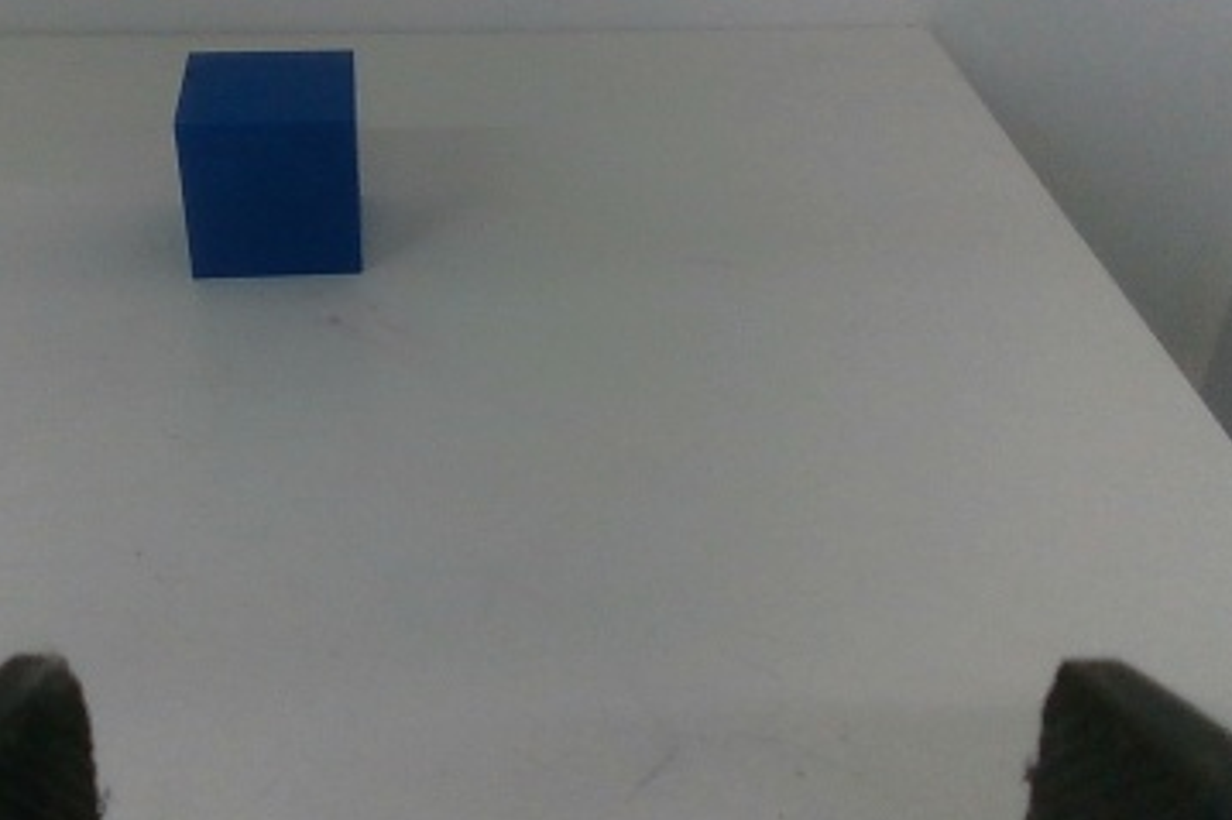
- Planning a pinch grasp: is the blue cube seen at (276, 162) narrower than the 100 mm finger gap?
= yes
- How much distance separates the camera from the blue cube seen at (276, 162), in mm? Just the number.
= 449
